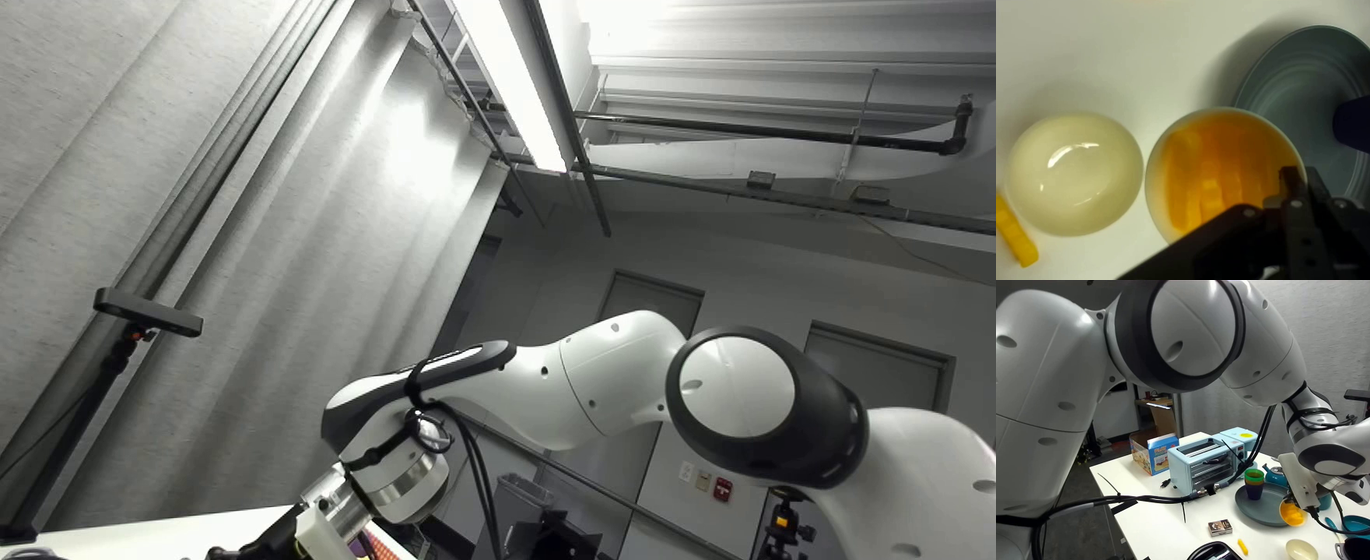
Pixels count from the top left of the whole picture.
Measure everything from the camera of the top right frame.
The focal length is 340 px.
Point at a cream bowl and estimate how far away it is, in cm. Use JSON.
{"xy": [1075, 175], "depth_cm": 23.7}
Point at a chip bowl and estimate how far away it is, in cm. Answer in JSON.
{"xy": [1158, 182], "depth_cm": 17.4}
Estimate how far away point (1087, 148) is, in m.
0.236
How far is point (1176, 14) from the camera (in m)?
0.280
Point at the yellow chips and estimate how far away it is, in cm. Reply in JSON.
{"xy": [1212, 186], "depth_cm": 17.4}
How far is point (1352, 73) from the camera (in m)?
0.381
